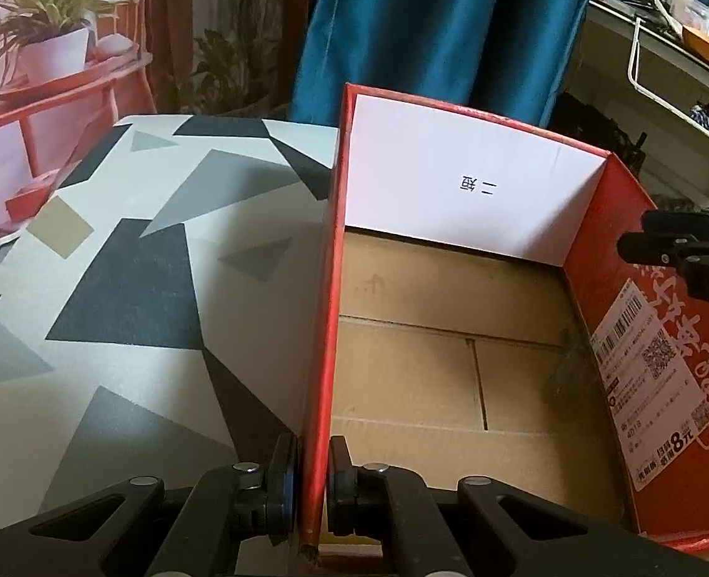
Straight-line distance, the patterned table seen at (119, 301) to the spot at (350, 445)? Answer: Approximately 0.190 metres
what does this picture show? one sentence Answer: A black gripper has its fingers on either side of the wall of an open red box, next to a table with a geometric pattern.
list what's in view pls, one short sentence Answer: An open cardboard box, a black gripper, a table with a geometric pattern, a curtain and a potted plant.
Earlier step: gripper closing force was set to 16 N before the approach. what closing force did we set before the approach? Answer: 16 N
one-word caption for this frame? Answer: Box
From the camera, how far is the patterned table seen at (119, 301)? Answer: Approximately 0.299 metres
